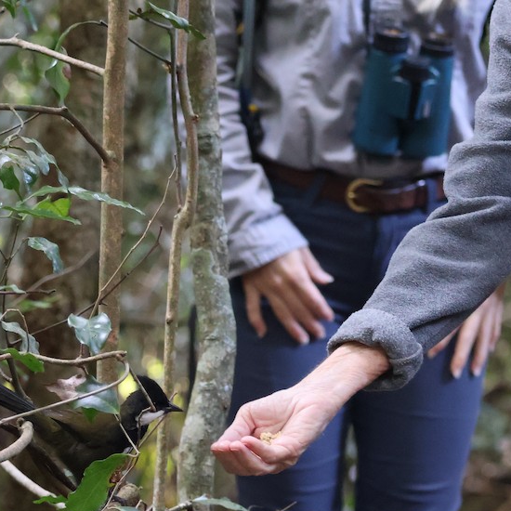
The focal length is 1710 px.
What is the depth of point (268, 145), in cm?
202.9
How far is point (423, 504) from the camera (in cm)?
205.5
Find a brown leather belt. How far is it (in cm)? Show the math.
Location: (360, 189)
Edge pixels: (268, 176), (442, 199)
Apparent size = √((442 - 268)² + (199 - 176)²) = 176 px
Physical size ≈ 20.7 cm
Depth = focal length × physical size / apparent size = 1710 × 20.7 / 176 = 201.1 cm
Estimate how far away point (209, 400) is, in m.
1.753
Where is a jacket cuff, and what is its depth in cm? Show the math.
Location: (384, 340)
Edge pixels: (350, 317), (414, 373)
Apparent size = √((414 - 350)² + (373 - 317)²) = 85 px
Physical size ≈ 7.2 cm
Depth = focal length × physical size / apparent size = 1710 × 7.2 / 85 = 144.8 cm
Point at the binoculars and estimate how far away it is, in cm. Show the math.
Location: (405, 97)
Edge pixels: (396, 154), (405, 32)
Apparent size = √((405 - 396)² + (154 - 32)²) = 122 px
Physical size ≈ 14.1 cm
Depth = focal length × physical size / apparent size = 1710 × 14.1 / 122 = 197.6 cm
